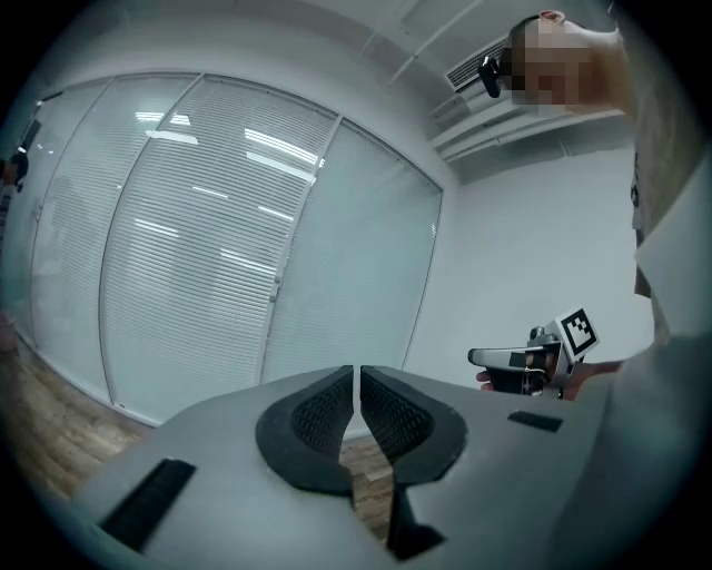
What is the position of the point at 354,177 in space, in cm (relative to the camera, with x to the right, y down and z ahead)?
(-0.5, -75.9, 107.3)

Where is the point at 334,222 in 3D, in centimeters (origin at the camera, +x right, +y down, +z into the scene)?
(-13.3, -40.2, 103.7)

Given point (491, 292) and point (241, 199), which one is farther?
point (491, 292)

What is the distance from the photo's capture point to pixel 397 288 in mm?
1304

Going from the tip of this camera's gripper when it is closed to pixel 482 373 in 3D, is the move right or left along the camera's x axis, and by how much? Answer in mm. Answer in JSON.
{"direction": "right", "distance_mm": 198}

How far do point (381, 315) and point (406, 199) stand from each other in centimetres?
98.2

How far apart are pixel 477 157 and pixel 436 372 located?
2445mm

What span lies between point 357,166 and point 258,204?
74.2cm

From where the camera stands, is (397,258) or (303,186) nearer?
(303,186)

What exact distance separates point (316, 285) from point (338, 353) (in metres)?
0.497

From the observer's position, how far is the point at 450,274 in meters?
1.418

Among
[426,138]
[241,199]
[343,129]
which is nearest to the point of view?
[241,199]

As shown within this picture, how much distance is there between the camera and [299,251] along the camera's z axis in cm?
95.5

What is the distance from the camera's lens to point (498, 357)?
179mm

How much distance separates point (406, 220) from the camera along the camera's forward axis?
4.289 feet

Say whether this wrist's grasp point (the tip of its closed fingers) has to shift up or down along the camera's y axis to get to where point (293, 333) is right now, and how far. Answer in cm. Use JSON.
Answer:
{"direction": "down", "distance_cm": 24.4}

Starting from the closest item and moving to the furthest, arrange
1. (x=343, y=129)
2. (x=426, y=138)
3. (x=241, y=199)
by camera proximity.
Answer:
(x=241, y=199)
(x=343, y=129)
(x=426, y=138)

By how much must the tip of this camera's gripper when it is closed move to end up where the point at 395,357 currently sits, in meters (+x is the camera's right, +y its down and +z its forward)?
(0.339, 0.579, 1.248)

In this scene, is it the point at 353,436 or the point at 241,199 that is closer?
the point at 241,199

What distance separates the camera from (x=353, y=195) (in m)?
1.082

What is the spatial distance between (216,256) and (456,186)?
2.305m

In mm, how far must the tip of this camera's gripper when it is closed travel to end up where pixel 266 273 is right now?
926

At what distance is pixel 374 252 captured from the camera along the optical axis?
118.6cm

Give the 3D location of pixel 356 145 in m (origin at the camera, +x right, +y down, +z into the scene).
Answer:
(0.011, -1.056, 1.059)

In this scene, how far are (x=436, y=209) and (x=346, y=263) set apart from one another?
111.0cm

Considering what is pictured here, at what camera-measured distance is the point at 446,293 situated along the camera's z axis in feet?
4.525

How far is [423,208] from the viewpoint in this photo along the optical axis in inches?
54.73
